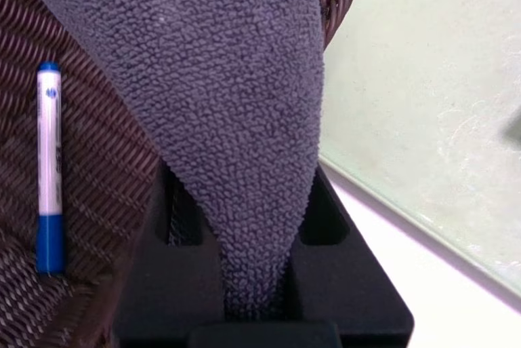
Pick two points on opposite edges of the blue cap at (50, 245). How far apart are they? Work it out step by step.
Physical span ~ 4.0 cm
Edge pixels: (50, 215), (50, 273)
Span in pixels = 273 - 215 = 58 px
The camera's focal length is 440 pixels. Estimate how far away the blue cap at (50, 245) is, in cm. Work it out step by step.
Depth = focal length * physical span / span in pixels = 440 * 4.0 / 58 = 30.3 cm
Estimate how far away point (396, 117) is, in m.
0.297
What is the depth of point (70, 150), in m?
0.324
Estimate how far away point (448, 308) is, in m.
0.277
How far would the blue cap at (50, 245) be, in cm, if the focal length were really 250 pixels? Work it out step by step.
Depth = focal length * physical span / span in pixels = 250 * 4.0 / 58 = 17.2 cm
